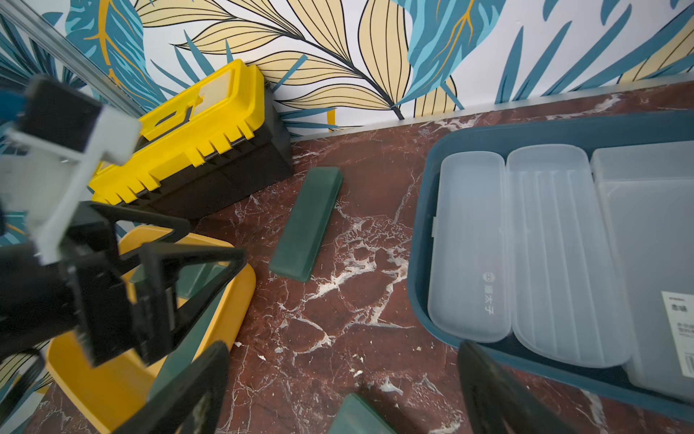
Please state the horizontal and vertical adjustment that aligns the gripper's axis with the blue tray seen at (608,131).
285 mm to the right, 44 mm up.
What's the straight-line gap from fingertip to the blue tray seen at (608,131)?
357 mm.
